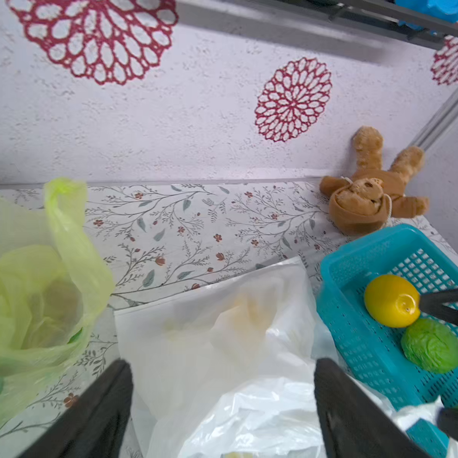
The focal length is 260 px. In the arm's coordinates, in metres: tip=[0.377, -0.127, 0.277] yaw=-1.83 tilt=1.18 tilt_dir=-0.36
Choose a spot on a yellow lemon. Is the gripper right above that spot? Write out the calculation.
Yellow lemon: pixel (391, 300)
Spot straight below the gripper: (173, 428)
Gap right in the picture ≈ 0.331 m
Gap up in the picture ≈ 0.159 m
Picture right, in the arm's axes = (cos(yaw), sin(yaw)) = (cos(-1.83), sin(-1.83)) = (-0.256, -0.967)
Picture up, in the arm's axes = (-sin(yaw), cos(yaw)) = (0.967, -0.256)
Move = gap right * picture right + gap up * picture up = 0.331 * (-0.256, -0.967) + 0.159 * (0.967, -0.256) = (0.069, -0.361) m
New position = tip + move = (0.377, -0.127) + (0.069, -0.361) = (0.446, -0.488) m
Distance to move = sqrt(0.069^2 + (-0.361)^2) = 0.368 m
Lined up (within 0.02 m)? 0.368 >= 0.02, so no
